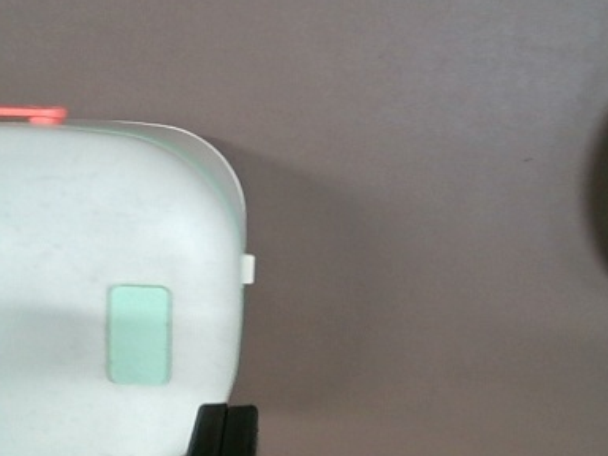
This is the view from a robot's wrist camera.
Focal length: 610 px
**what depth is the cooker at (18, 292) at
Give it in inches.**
10

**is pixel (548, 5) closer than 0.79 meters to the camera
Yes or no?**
yes

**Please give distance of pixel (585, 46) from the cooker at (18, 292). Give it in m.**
0.38

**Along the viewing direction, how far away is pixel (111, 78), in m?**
0.40

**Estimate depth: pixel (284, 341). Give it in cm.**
45

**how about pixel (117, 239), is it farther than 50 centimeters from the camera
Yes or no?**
no

